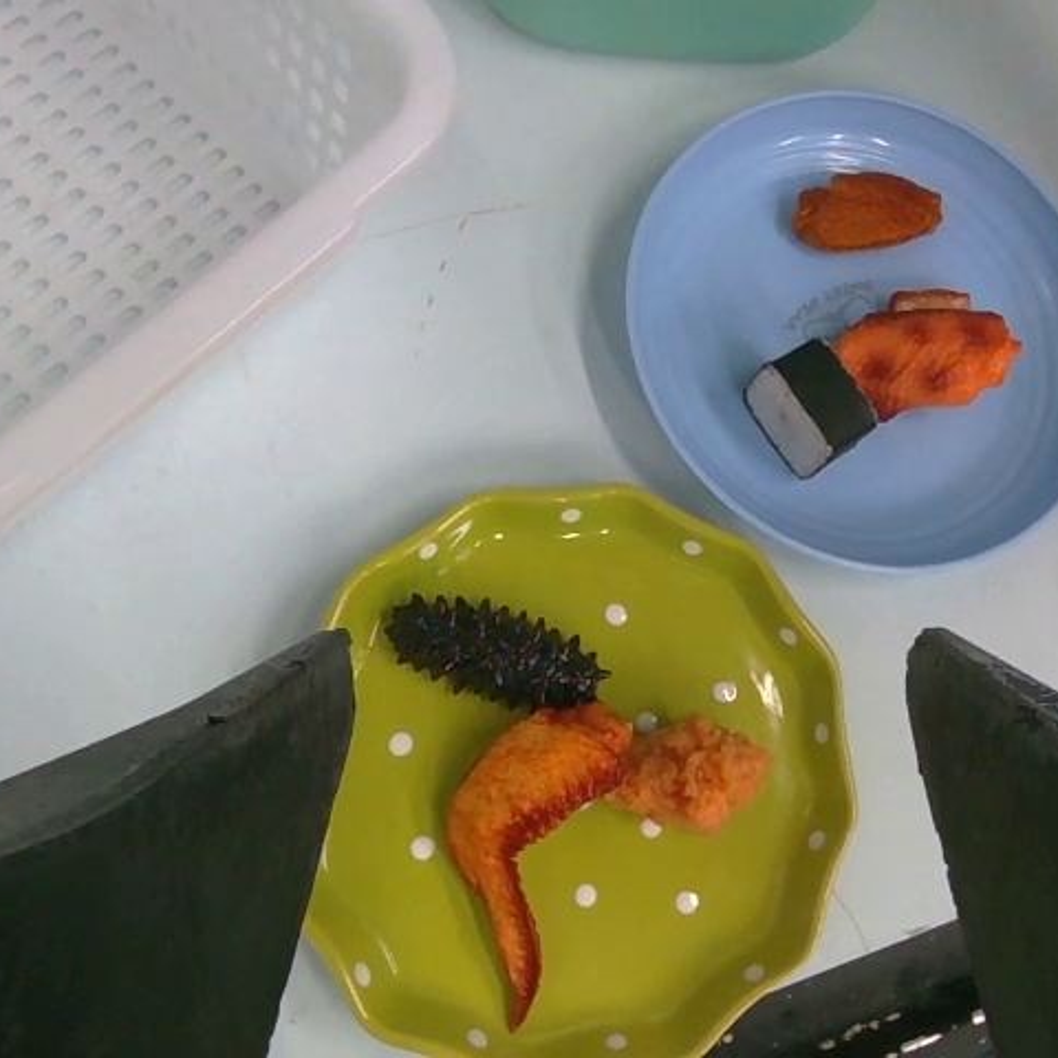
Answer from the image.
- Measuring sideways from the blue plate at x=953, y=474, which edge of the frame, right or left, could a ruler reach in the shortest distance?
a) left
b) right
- b
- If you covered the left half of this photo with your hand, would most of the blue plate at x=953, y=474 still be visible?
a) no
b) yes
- b
